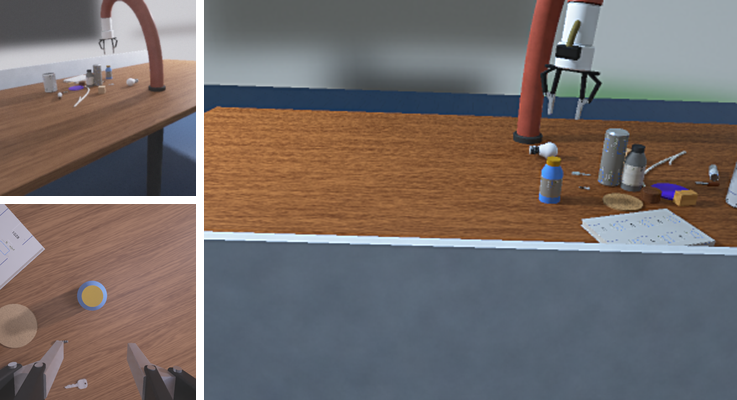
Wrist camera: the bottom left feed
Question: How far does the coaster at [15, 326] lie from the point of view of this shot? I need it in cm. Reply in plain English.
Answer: The depth of the coaster at [15, 326] is 29.9 centimetres.

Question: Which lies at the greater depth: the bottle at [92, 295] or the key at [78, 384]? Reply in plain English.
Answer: Comparing the bottle at [92, 295] with the key at [78, 384], the object at greater depth is the key.

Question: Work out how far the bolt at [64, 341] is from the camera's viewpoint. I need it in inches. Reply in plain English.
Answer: In camera coordinates, the bolt at [64, 341] has a depth of 12.0 inches.

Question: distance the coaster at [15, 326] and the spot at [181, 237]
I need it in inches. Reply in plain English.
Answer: The spot at [181, 237] lies at a distance from the coaster at [15, 326] of about 14.9 inches.

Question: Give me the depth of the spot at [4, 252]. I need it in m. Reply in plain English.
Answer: The z-distance from the camera to the spot at [4, 252] is 0.280 metres.

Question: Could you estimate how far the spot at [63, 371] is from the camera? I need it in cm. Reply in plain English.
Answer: In camera coordinates, the spot at [63, 371] has a depth of 31.4 centimetres.

